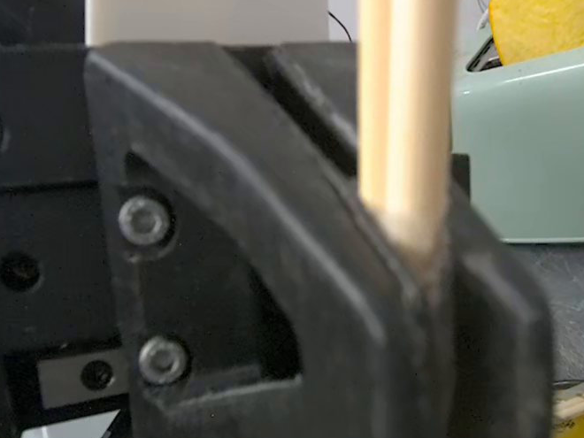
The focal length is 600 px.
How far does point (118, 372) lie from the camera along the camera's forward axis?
4.82 inches

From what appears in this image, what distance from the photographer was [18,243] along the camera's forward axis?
114mm

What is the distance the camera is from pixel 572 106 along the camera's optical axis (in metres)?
0.406

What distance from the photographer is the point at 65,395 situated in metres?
0.121

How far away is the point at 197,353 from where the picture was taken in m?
0.096

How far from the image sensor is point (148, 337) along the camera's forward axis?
96mm

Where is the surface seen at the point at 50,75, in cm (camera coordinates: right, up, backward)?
(-3.7, 2.1, -10.4)

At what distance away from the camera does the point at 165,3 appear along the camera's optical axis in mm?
108

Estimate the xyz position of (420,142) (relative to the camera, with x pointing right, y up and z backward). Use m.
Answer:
(0.012, 0.006, -0.052)

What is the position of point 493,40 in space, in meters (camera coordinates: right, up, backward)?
(0.179, 0.146, -0.509)

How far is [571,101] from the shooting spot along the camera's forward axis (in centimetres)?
40.4

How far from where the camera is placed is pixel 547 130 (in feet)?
1.404
